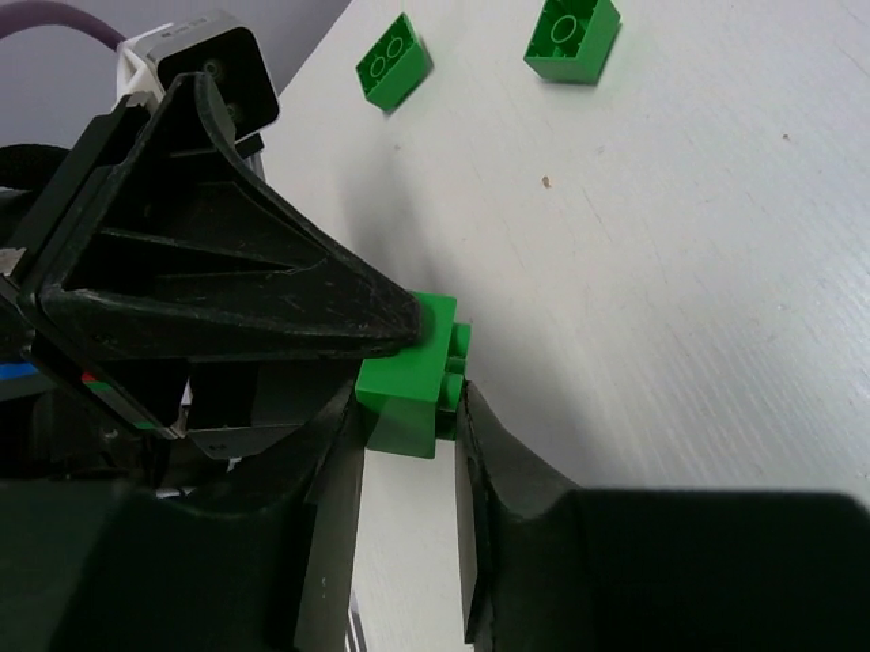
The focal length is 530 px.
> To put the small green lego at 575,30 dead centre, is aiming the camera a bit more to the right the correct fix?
Yes
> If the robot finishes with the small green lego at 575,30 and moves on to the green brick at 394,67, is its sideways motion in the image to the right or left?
Left
